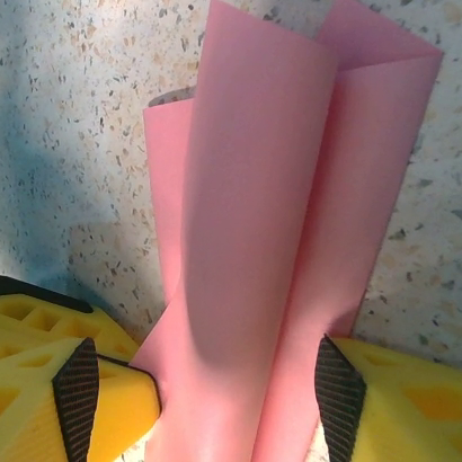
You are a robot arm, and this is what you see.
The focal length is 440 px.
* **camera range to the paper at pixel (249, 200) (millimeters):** 93
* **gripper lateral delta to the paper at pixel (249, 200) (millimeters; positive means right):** 9
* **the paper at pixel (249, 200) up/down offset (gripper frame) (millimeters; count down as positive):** -30
